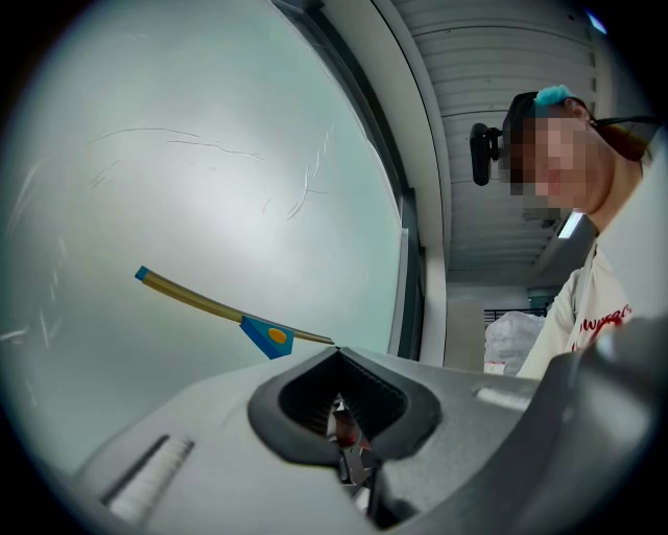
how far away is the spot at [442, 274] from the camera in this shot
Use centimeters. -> 171.3 cm
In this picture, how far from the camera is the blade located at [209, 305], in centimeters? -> 15.8 cm
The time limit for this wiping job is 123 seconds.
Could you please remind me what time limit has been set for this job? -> The time limit for this job is 123 seconds.
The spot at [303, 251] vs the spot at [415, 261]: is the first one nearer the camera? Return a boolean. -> True
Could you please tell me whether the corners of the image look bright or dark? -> The corners of the image are dark, as the view fades to black around the edges.
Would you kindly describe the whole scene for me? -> This is a wide, curved view from a gripper facing a large, pale, smooth panel with a long thin tool against it. On the right, a person with a blurred face is wearing a cap, beneath a ribbed ceiling.
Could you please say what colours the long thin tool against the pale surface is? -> Mostly yellow and blue.
